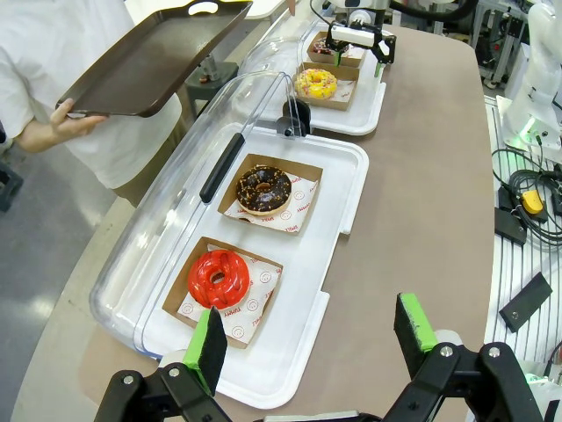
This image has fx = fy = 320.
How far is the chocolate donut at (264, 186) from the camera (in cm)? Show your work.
Actual size ≈ 9.1 cm
Opposite edges: (236, 190), (291, 190)
Size in pixels = 291 - 236 = 55 px
Depth = focal length · actual size / size in pixels = 320 · 9.1 / 55 = 52.9 cm
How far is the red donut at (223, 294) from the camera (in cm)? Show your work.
Actual size ≈ 8.9 cm
Opposite edges: (197, 301), (241, 258)
Size in pixels = √((241 - 197)² + (301 - 258)²) = 62 px
Depth = focal length · actual size / size in pixels = 320 · 8.9 / 62 = 45.9 cm
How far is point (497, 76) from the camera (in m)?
1.919
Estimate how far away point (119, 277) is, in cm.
30.4
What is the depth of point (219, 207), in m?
0.518
